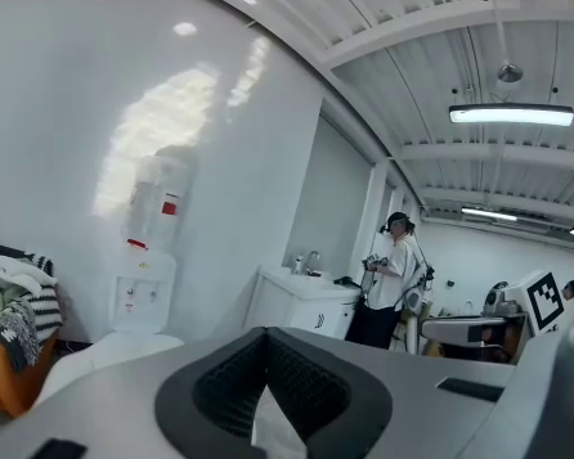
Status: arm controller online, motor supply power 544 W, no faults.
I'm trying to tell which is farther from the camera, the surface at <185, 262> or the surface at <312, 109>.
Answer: The surface at <312, 109>.
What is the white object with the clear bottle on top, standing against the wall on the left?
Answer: It is a water dispenser.
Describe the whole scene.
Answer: This is a bright indoor room with white walls and a white ribbed ceiling, seen through a wide-angle lens with a dark gripper at the bottom. A person in a white top and dark trousers stands near a white sink cabinet, and a water dispenser is against the left wall. Knitted and striped fabric is piled at the far left, and a black-and-white square marker is visible on the right.
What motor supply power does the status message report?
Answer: The reported motor supply power is 544 W.
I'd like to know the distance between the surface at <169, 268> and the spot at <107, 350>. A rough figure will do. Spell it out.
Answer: Forty-six centimetres.
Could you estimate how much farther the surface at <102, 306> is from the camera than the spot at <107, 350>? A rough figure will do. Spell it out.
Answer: Thirty centimetres.
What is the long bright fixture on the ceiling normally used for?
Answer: It is normally used for lighting the room.
